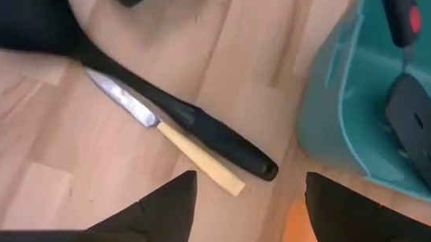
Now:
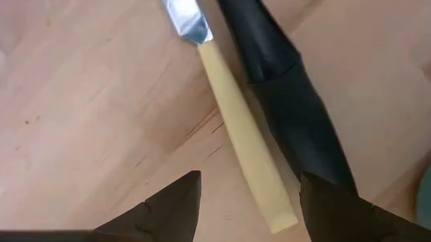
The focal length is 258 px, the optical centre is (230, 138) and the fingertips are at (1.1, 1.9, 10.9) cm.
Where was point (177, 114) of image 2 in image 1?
[162, 161]
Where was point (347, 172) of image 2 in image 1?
[259, 151]
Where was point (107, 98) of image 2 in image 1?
[127, 169]
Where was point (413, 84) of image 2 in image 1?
[265, 94]
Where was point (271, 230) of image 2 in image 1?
[233, 195]
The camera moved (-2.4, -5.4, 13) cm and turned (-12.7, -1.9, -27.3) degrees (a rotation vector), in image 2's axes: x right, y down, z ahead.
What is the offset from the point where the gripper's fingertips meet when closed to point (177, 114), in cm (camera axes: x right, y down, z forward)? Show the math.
In image 1: (162, 161)
Lens distortion: small
Without the rotation = (162, 161) rotated by (12.7, 1.9, 27.3) degrees = (180, 73)
Disparity in y = 73 − 114 = -41 px
Pixels from centre = 73 − 138 = -65 px
Depth = (focal length × move down − pixels from centre × move ahead) ÷ disparity = (258 × (-5.4) − (-65) × 13) ÷ (-41) = (-1393.2 − (-845)) ÷ (-41) = -548.2 ÷ (-41) = 13.4 cm
Right of the camera = (x − centre x) × depth ÷ focal length = (177 − 230) × 13.4 ÷ 258 = -2.8 cm
Down from the camera = (y − centre y) × depth ÷ focal length = (114 − 138) × 13.4 ÷ 258 = -1.2 cm
Offset = (right, down, depth) − fingertips = (-2.8, -1.2, 13.4) − (1.1, 1.9, 10.9) = (-3.9, -3.1, 2.5) cm
Between the fingers? no
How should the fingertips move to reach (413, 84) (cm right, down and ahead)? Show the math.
In image 1: (265, 94)
Lens distortion: small
Without the rotation = (265, 94) rotated by (12.7, 1.9, 27.3) degrees = (307, 59)
Disparity in x = 307 − 413 = -106 px
Pixels from centre = 307 − 230 = 77 px
Depth = (focal length × move right − pixels from centre × move ahead) ÷ disparity = (258 × (-2.4) − 77 × 13) ÷ (-106) = (-619.2 − 1001) ÷ (-106) = -1620.2 ÷ (-106) = 15.3 cm
Right of the camera = (x − centre x) × depth ÷ focal length = (413 − 230) × 15.3 ÷ 258 = 10.9 cm
Down from the camera = (y − centre y) × depth ÷ focal length = (84 − 138) × 15.3 ÷ 258 = -3.2 cm
Offset = (right, down, depth) − fingertips = (10.9, -3.2, 15.3) − (1.1, 1.9, 10.9) = (9.8, -5.1, 4.4) cm
Between the fingers? no
